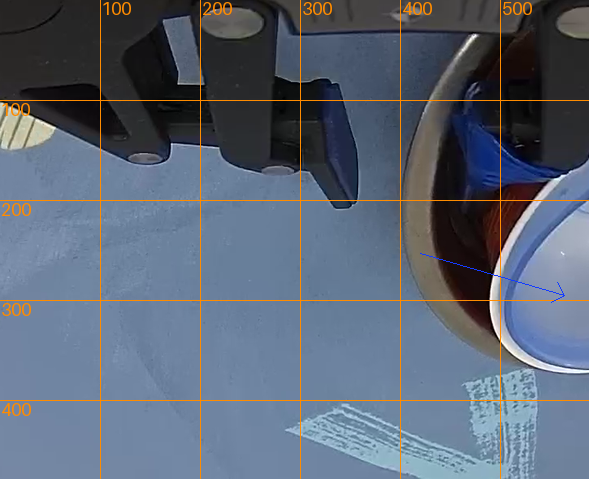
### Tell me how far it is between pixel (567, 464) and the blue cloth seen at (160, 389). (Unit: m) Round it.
~0.24 meters

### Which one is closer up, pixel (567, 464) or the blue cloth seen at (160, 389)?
The blue cloth seen at (160, 389)

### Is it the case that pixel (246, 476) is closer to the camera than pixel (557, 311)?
No

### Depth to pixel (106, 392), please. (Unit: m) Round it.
~0.24 meters

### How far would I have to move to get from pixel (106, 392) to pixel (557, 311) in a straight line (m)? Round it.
~0.18 meters

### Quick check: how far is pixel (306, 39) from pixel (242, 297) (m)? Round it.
~0.10 meters

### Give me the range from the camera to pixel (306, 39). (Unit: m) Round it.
~0.16 meters

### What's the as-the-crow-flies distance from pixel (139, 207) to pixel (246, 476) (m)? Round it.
~0.17 meters

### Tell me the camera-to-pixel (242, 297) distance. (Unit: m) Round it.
~0.22 meters

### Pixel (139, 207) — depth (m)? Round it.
~0.19 meters

